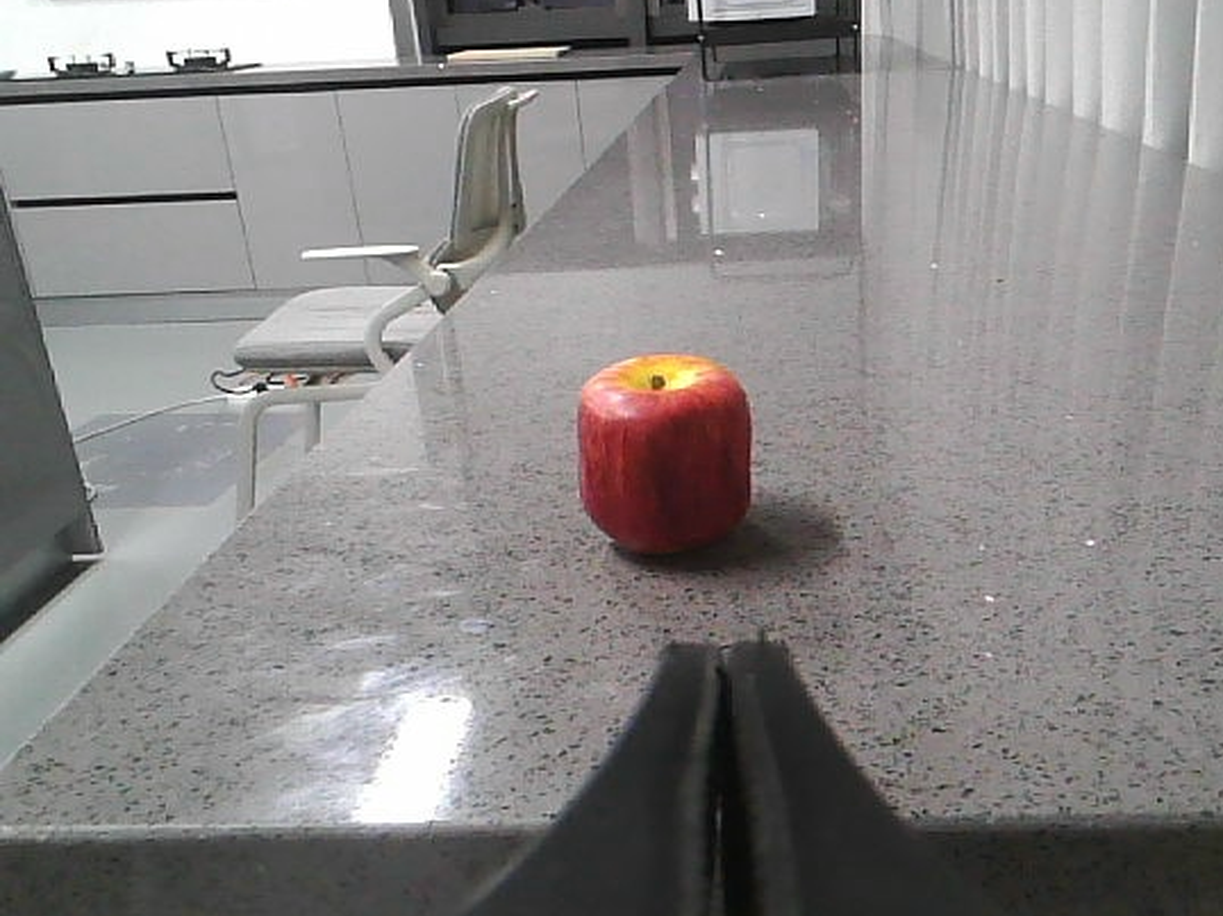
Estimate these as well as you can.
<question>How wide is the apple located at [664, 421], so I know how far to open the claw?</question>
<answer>About 5.9 centimeters across.</answer>
